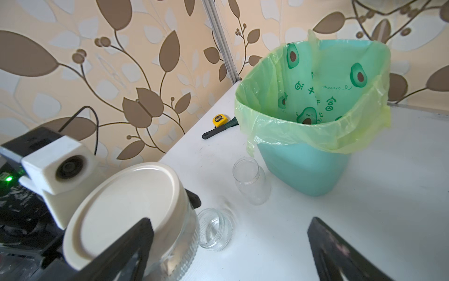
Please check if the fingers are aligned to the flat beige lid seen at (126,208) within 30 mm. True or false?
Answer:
False.
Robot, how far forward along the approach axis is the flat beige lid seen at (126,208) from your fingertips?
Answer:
0.024 m.
